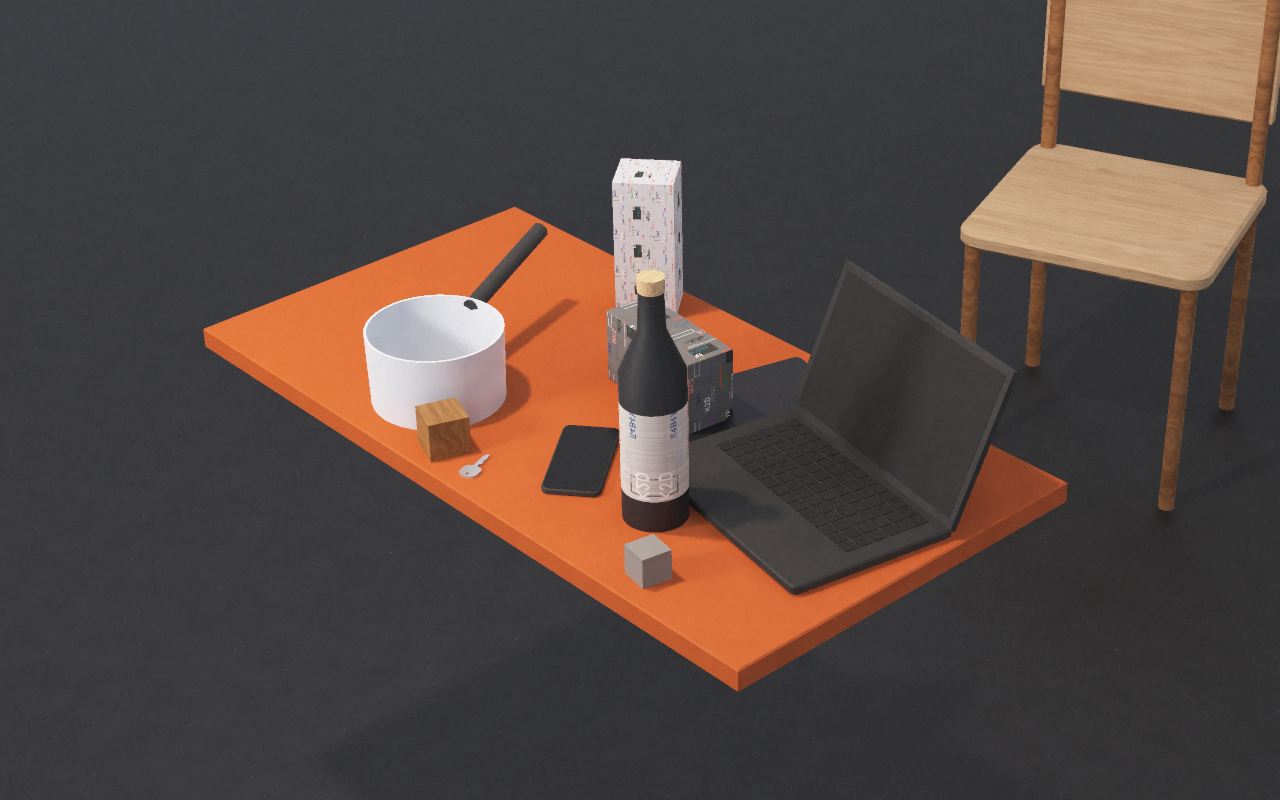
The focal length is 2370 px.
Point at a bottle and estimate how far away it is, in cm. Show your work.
Pixel: (653, 418)
Edge pixels: (618, 401), (687, 400)
Size in the image = √((687 - 618)² + (401 - 400)²) = 69 px
True size ≈ 7.5 cm
Distance = focal length · true size / size in the image = 2370 · 7.5 / 69 = 257.6 cm
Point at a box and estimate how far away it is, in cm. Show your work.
Pixel: (647, 226)
Edge pixels: (614, 235), (681, 235)
Size in the image = 681 - 614 = 67 px
True size ≈ 8.5 cm
Distance = focal length · true size / size in the image = 2370 · 8.5 / 67 = 300.7 cm
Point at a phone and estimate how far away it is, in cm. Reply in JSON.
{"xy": [581, 461], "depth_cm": 274.6}
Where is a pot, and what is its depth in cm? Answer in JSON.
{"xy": [440, 340], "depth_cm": 295.2}
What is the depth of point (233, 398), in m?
4.533
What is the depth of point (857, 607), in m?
2.511
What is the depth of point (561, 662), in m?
3.788
